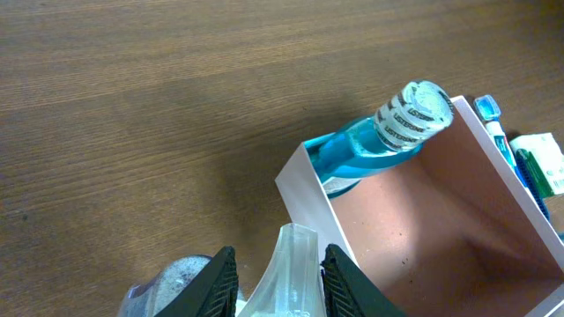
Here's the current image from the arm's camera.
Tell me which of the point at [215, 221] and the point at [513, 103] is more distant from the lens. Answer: the point at [513, 103]
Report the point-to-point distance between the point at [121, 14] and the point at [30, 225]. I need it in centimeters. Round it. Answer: 25 centimetres
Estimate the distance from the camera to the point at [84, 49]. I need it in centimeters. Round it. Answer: 31 centimetres
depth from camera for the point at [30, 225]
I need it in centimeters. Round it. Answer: 24 centimetres
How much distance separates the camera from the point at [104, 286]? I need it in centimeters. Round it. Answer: 23 centimetres
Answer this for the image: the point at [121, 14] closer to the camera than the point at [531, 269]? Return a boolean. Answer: false
